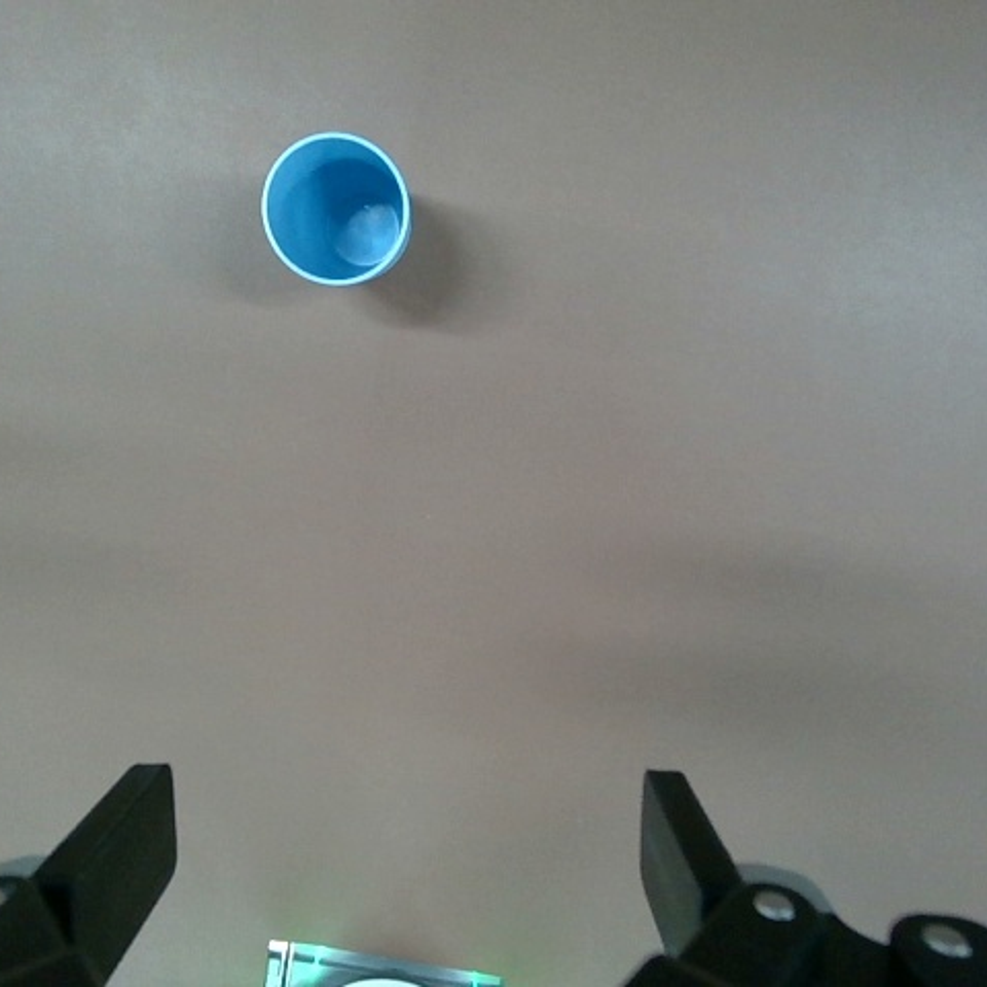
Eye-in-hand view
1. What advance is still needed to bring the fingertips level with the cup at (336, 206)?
Around 37.5 centimeters.
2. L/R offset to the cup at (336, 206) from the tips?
Left 7.1 centimeters.
